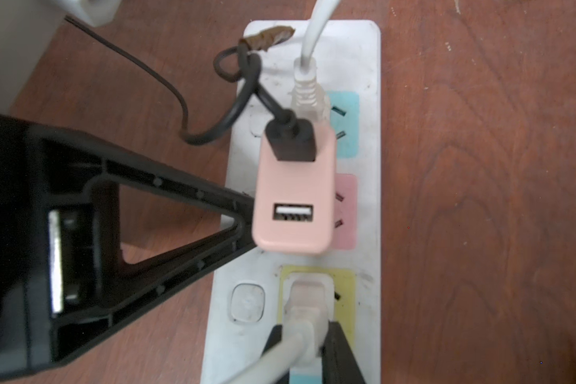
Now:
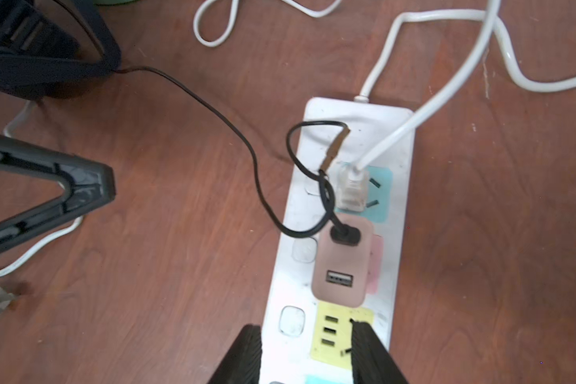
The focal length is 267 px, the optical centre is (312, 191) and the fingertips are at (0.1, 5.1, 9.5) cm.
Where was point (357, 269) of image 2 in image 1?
[317, 196]
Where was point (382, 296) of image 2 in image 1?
[363, 249]
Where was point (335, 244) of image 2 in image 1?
[281, 163]
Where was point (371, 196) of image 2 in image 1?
[336, 126]
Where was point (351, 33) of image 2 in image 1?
out of view
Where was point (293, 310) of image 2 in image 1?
[248, 288]
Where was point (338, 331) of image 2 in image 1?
[310, 303]
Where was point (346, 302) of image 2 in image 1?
[307, 245]
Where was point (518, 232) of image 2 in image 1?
[516, 157]
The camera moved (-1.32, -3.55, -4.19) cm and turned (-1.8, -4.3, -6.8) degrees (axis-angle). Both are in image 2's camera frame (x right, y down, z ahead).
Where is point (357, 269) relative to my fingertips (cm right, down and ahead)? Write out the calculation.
Match in image 1: (317, 196)
Lens distortion: small
Corrected for the turn = (317, 196) rotated by (1.8, 4.3, 6.8) degrees = (337, 189)
Parallax in y = 189 - 269 = -80 px
Pixels from centre = 189 - 191 = -2 px
Depth = (focal length * move down - pixels from centre * move ahead) / parallax = (267 * (-3.55) - (-2) * (-4.19)) / (-80) = (-947.85 - 8.38) / (-80) = -956.23 / (-80) = 12.0 cm
Right of the camera: about 2.0 cm
Down from the camera: about 3.2 cm
Offset = (right, down, depth) - fingertips = (2.0, 3.2, 12.0) - (0.1, 5.1, 9.5) = (1.9, -1.9, 2.5) cm
Between the fingers? no
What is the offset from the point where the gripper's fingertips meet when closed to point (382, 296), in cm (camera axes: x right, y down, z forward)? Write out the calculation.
Match in image 1: (363, 249)
Lens distortion: small, but non-square pixels can throw off triangulation
Estimated depth: about 16.3 cm
Right of the camera: about 4.3 cm
Down from the camera: about 6.0 cm
Offset = (right, down, depth) - fingertips = (4.3, 6.0, 16.3) - (0.1, 5.1, 9.5) = (4.2, 0.9, 6.8) cm
Between the fingers? no
